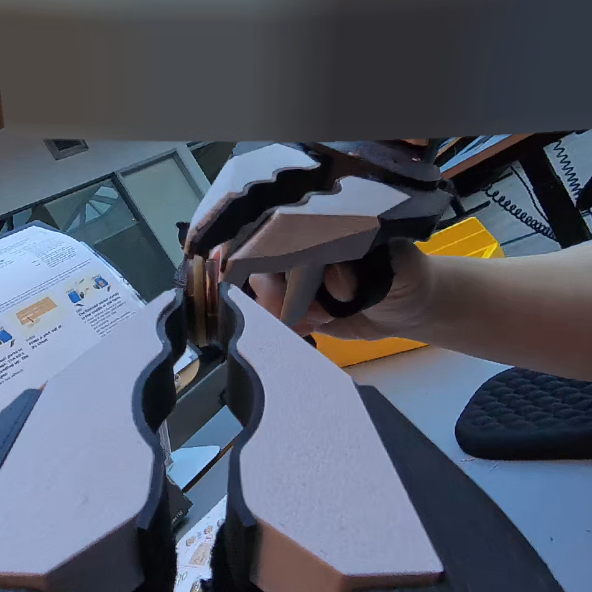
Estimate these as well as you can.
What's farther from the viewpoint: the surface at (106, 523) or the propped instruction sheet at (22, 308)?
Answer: That's the propped instruction sheet at (22, 308).
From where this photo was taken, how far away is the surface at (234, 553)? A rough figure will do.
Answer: Close to 73 millimeters.
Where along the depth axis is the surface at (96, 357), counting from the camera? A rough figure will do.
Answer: Close to 97 millimeters.
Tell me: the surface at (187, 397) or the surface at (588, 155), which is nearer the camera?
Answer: The closer one is the surface at (588, 155).
